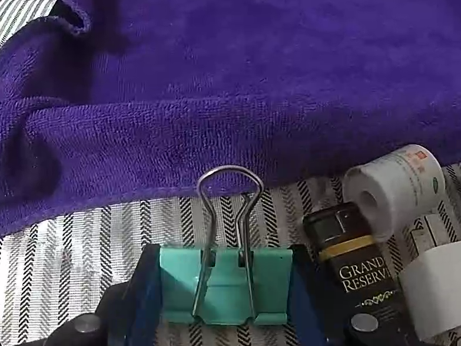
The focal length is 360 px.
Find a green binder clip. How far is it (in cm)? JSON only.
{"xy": [215, 286], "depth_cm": 10.8}
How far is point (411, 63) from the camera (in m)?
0.19
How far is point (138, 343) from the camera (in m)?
0.08
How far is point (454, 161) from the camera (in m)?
0.15
